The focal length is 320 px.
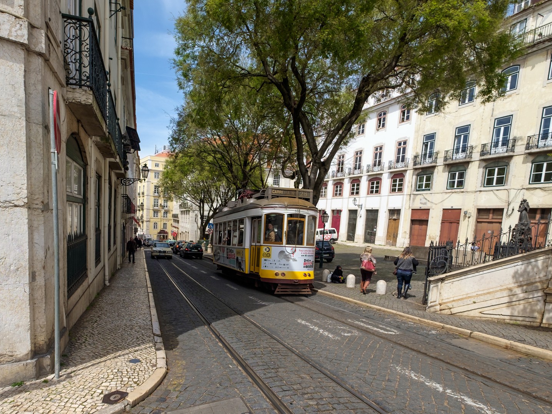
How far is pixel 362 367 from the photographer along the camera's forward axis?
5.05m

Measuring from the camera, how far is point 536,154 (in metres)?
22.4

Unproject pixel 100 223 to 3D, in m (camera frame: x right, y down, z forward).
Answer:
(-5.67, 0.52, 9.86)

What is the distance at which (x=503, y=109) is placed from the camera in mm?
24236

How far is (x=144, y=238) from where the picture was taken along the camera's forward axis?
53.6 m

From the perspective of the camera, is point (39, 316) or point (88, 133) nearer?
point (39, 316)

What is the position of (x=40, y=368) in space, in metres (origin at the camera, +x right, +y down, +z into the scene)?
(-3.01, 2.06, 3.85)

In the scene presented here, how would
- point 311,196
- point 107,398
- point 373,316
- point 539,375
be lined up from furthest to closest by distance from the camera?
point 311,196 → point 373,316 → point 539,375 → point 107,398

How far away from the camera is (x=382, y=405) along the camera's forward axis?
399 centimetres

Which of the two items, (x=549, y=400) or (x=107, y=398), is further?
(x=549, y=400)

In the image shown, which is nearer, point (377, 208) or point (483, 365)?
point (483, 365)

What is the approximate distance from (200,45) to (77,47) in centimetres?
734

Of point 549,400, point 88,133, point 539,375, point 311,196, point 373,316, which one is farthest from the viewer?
point 311,196

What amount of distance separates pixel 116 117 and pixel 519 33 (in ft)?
89.3

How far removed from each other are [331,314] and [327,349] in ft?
9.06

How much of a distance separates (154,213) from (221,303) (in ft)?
210

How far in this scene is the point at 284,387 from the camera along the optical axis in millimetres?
4260

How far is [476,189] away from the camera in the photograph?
25.6 meters

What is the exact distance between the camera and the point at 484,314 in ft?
28.4

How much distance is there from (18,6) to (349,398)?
6.24m

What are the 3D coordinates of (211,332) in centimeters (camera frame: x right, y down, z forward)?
(-134, 259, 643)

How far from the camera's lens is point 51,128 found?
11.8 feet

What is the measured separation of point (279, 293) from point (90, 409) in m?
7.83
